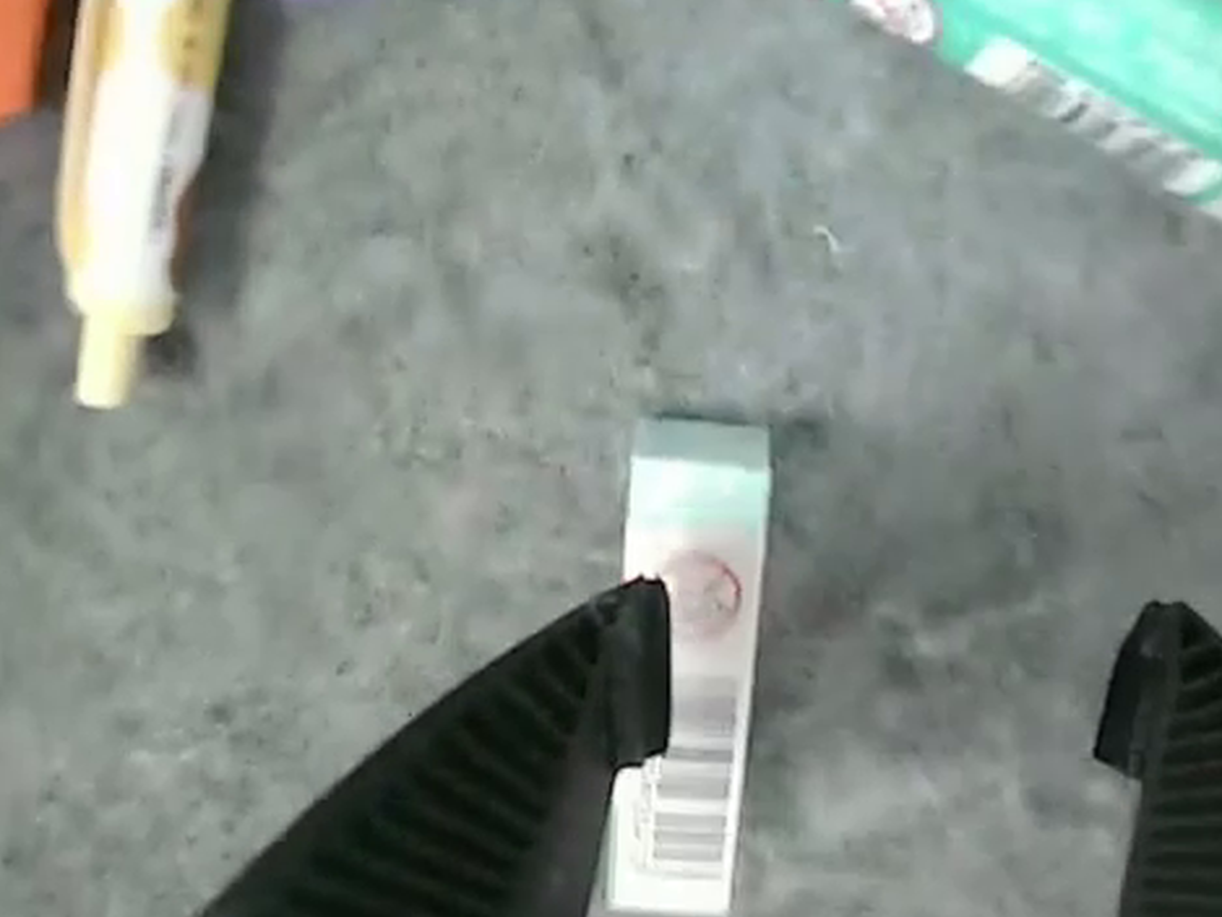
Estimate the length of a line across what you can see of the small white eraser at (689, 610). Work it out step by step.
Physical span ≈ 6.3 cm
Endpoints: (665, 915), (705, 422)
Span in pixels = √((705 - 665)² + (915 - 422)²) = 495 px
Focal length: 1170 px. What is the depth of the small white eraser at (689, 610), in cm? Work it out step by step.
Distance = focal length × physical span / span in pixels = 1170 × 6.3 / 495 = 14.9 cm
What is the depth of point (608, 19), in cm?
13.1
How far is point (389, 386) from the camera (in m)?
0.14
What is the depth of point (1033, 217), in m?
0.14
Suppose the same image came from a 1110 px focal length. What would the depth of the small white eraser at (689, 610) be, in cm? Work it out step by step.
Distance = focal length × physical span / span in pixels = 1110 × 6.3 / 495 = 14.1 cm
